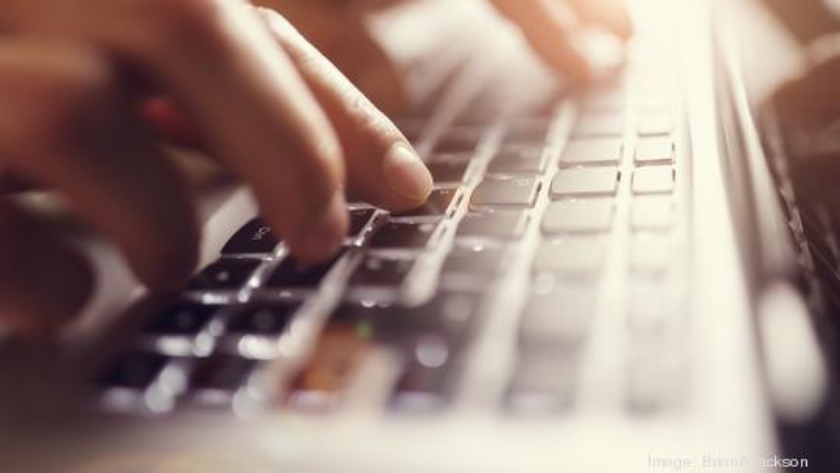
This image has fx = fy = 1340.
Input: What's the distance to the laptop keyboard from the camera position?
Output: The laptop keyboard sits about 25.8 centimetres away.
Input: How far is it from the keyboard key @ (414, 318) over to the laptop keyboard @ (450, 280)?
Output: roughly 1.3 centimetres
